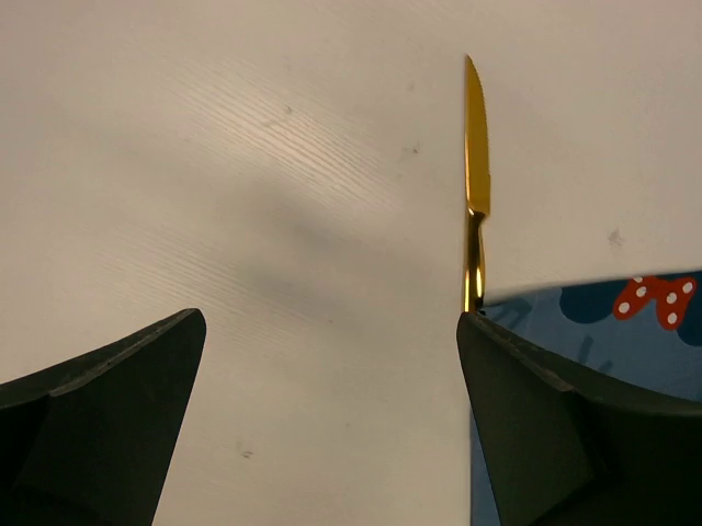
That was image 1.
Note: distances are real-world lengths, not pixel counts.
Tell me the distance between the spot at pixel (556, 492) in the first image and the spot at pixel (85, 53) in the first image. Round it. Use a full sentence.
As the crow flies, the spot at pixel (556, 492) in the first image to the spot at pixel (85, 53) in the first image is 0.33 m.

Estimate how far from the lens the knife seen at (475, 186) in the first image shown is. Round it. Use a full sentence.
Measured from the camera, the knife seen at (475, 186) in the first image shown is 0.33 m away.

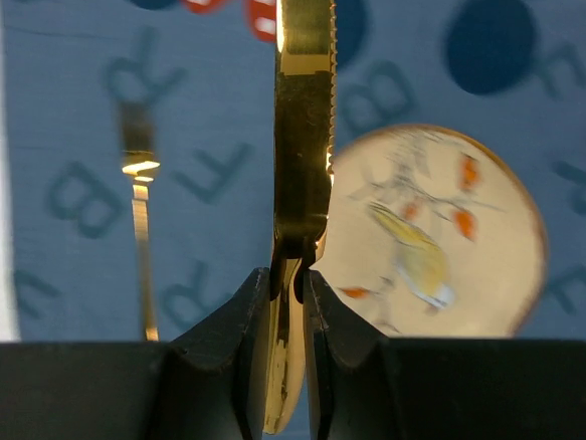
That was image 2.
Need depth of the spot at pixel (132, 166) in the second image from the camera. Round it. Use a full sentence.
The spot at pixel (132, 166) in the second image sits 0.30 m from the camera.

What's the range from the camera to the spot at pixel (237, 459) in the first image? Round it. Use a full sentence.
The image puts the spot at pixel (237, 459) in the first image at a depth of 0.35 m.

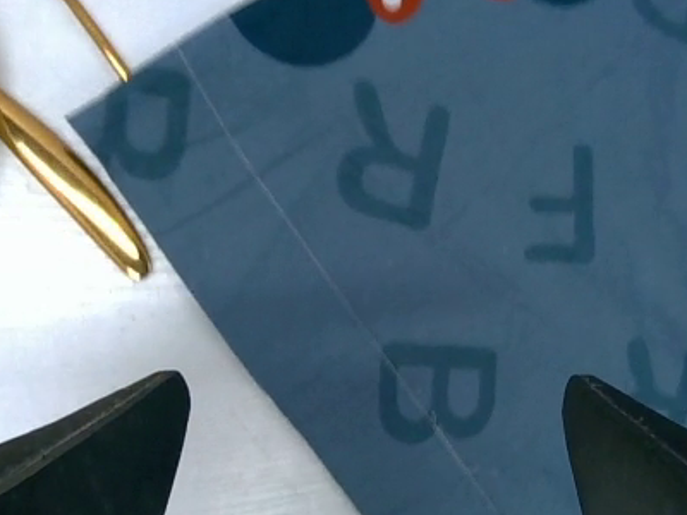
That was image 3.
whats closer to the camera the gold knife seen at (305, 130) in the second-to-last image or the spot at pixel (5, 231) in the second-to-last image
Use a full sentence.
Of the gold knife seen at (305, 130) in the second-to-last image and the spot at pixel (5, 231) in the second-to-last image, the camera is closer to the gold knife seen at (305, 130) in the second-to-last image.

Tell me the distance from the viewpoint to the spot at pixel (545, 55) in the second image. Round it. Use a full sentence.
Judging by eye, the spot at pixel (545, 55) in the second image is 0.29 m from the camera.

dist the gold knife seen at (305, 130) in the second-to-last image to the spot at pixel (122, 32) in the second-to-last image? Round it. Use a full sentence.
The direct distance between the gold knife seen at (305, 130) in the second-to-last image and the spot at pixel (122, 32) in the second-to-last image works out to 0.23 m.

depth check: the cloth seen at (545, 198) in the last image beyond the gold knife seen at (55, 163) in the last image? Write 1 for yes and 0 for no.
1

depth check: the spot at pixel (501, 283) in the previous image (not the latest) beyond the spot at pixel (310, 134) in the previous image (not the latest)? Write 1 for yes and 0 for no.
1

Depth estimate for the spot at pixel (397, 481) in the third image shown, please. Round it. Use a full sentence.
The spot at pixel (397, 481) in the third image shown lies at roughly 0.29 m from the camera.

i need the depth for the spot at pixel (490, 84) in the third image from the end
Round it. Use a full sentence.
The scene depth at the spot at pixel (490, 84) in the third image from the end is 0.31 m.

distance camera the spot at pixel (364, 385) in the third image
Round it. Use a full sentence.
The spot at pixel (364, 385) in the third image has a depth from the camera of 0.29 m.

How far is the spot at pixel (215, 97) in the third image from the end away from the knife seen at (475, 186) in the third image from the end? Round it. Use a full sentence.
distance from the spot at pixel (215, 97) in the third image from the end to the knife seen at (475, 186) in the third image from the end is roughly 0.20 m

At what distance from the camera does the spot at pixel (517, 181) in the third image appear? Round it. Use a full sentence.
From the lens, the spot at pixel (517, 181) in the third image is about 0.31 m away.

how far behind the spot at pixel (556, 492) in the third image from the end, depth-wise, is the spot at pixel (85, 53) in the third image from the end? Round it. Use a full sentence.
The camera's distance to the spot at pixel (85, 53) in the third image from the end is greater than its distance to the spot at pixel (556, 492) in the third image from the end by 0.19 m.

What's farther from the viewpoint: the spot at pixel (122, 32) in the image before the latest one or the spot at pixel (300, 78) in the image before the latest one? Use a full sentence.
Seen from the camera, of the spot at pixel (122, 32) in the image before the latest one and the spot at pixel (300, 78) in the image before the latest one the further one is the spot at pixel (122, 32) in the image before the latest one.

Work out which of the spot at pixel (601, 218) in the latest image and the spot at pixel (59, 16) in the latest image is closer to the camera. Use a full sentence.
Depth-wise, of the spot at pixel (601, 218) in the latest image and the spot at pixel (59, 16) in the latest image, the nearer is the spot at pixel (59, 16) in the latest image.

